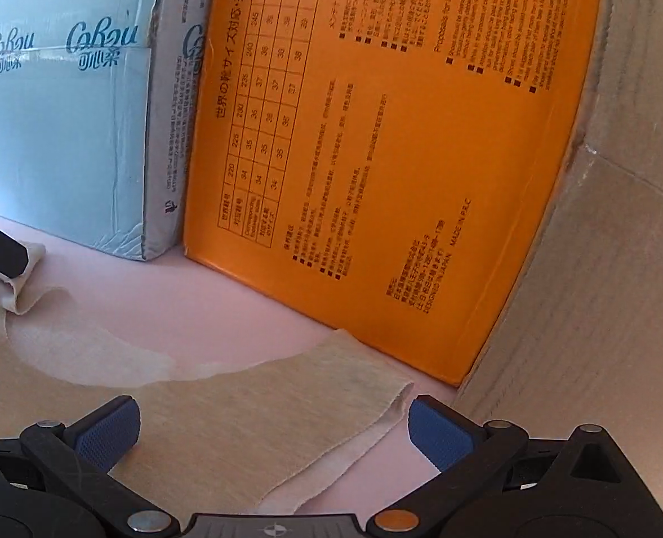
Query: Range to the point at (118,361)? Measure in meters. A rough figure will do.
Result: 0.18 meters.
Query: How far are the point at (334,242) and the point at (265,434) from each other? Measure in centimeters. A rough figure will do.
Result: 11 centimeters.
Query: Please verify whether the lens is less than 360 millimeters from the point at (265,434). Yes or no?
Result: Yes.
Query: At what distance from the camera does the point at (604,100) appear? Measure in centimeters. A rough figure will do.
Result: 12 centimeters.
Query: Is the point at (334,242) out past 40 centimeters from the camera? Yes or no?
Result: No.
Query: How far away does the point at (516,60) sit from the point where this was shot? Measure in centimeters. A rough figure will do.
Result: 15 centimeters.
